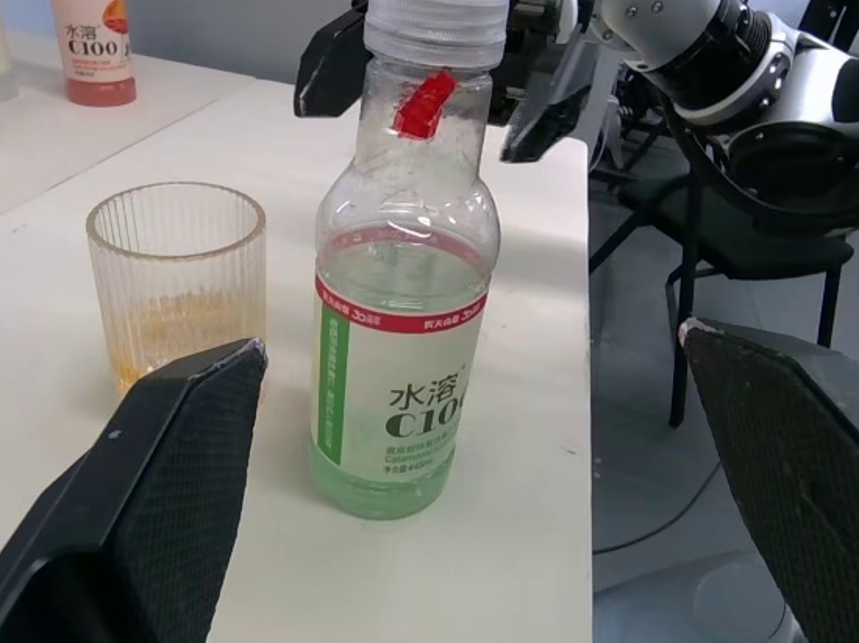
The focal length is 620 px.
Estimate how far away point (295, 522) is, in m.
0.241
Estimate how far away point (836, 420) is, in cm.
6.5
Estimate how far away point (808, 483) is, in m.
0.069
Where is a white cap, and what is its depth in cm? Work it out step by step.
Pixel: (430, 19)
Edges: (368, 10), (504, 28)
Span in pixels = √((504 - 368)² + (28 - 10)²) = 137 px
Physical span ≈ 3.5 cm
Distance = focal length · physical span / span in pixels = 620 · 3.5 / 137 = 15.8 cm
